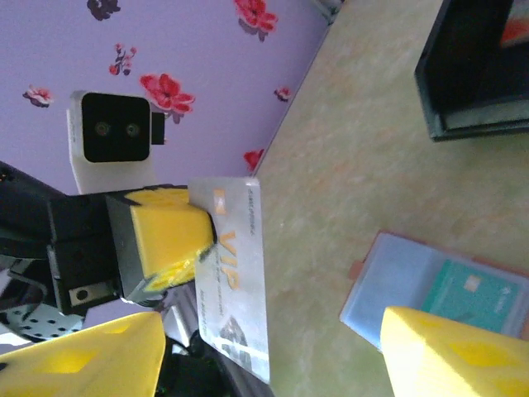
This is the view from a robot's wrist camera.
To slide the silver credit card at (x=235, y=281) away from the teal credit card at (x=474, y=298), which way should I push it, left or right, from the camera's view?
left
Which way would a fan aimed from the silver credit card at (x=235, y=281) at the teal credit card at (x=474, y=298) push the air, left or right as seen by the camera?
right
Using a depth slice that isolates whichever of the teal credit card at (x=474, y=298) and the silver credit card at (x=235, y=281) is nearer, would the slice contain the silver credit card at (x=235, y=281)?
yes
